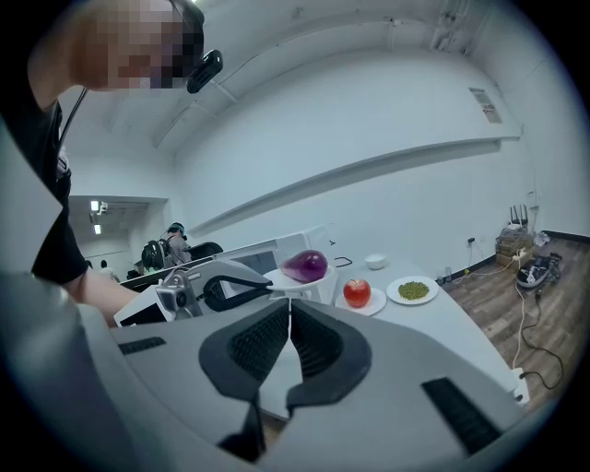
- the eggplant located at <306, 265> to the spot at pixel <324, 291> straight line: 23.9 centimetres
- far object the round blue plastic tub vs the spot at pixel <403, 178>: Not in frame
